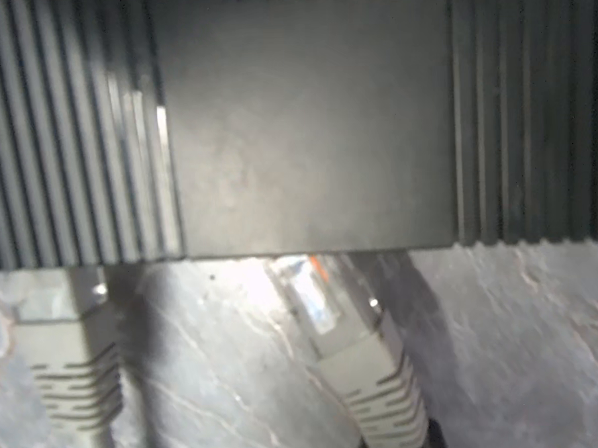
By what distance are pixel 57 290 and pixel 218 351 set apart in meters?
0.034

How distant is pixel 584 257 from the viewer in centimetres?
7.9

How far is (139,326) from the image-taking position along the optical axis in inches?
4.18

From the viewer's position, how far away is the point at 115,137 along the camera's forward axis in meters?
0.066

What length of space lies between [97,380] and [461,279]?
68 millimetres

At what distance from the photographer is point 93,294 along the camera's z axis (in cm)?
8.5

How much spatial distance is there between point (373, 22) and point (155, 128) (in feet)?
0.105

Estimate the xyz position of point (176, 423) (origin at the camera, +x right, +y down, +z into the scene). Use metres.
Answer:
(-0.025, 0.041, 0.110)

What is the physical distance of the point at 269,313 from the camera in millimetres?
98

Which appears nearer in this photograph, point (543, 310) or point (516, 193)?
point (516, 193)

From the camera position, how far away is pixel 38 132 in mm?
69

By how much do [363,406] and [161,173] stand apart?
48 mm

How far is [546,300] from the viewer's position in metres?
0.082

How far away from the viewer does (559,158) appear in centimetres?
5.1

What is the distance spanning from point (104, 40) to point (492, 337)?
0.082m

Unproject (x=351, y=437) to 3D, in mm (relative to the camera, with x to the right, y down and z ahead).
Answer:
(13, 44, 100)

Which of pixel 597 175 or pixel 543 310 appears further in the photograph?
pixel 543 310

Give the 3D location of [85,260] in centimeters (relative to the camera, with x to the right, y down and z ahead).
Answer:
(-2.8, 0.4, 7.1)

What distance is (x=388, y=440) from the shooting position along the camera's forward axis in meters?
0.080

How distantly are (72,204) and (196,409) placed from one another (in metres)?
0.057
